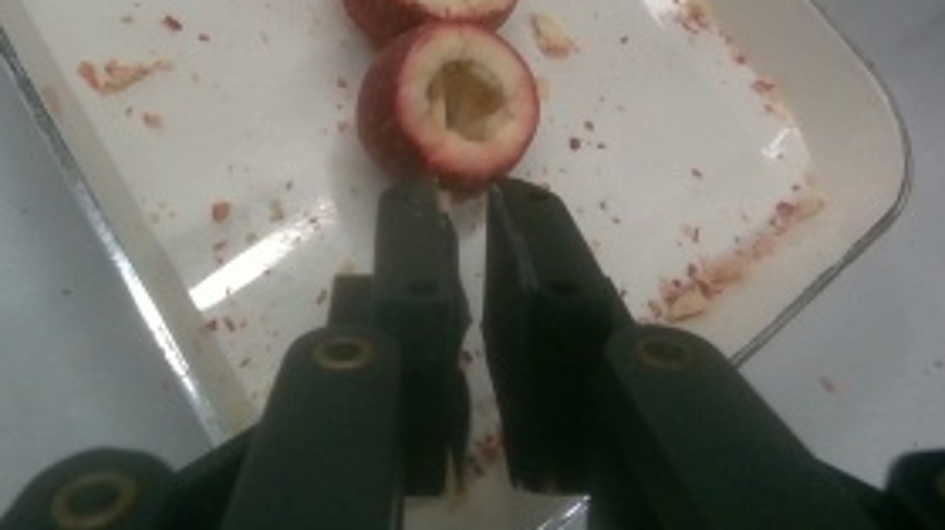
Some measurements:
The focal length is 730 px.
What does the red cored fruit at (447,102) measure across? Tell me briefly.
Around 2.8 centimeters, I'd say.
Say the depth of the red cored fruit at (447,102). Answer in a sentence.
The red cored fruit at (447,102) sits about 11.3 centimeters away.
